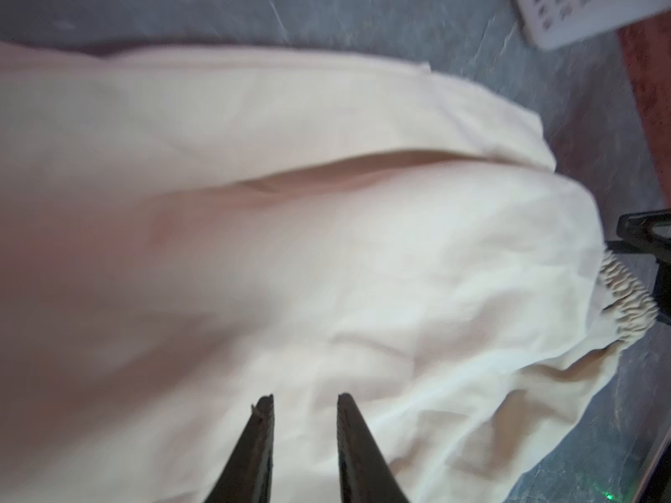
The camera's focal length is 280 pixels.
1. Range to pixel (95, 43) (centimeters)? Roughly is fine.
12
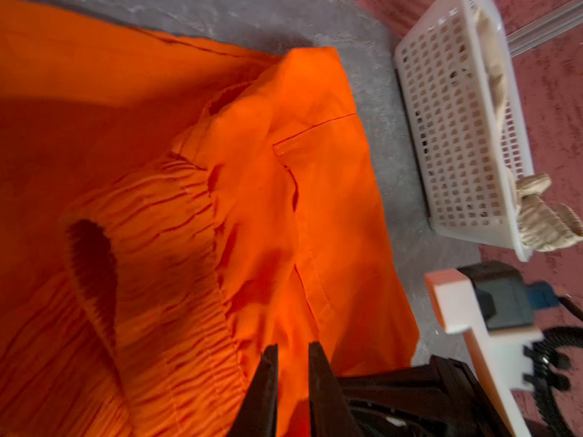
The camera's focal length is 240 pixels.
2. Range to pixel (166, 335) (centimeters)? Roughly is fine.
10
